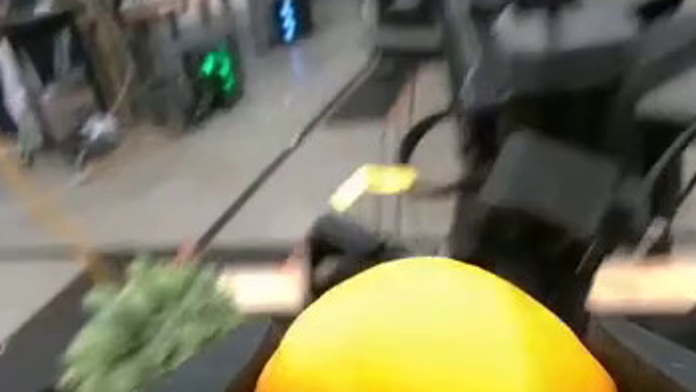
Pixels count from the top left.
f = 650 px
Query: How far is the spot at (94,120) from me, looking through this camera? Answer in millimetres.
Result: 4704 mm
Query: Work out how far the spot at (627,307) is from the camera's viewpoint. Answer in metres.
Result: 0.582 m
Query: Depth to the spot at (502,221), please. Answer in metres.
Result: 0.258 m
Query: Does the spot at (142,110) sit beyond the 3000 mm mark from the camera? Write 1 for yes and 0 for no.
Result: 1
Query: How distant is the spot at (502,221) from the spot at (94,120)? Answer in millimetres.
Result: 4851 mm
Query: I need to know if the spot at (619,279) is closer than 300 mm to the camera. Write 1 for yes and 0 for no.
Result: 0
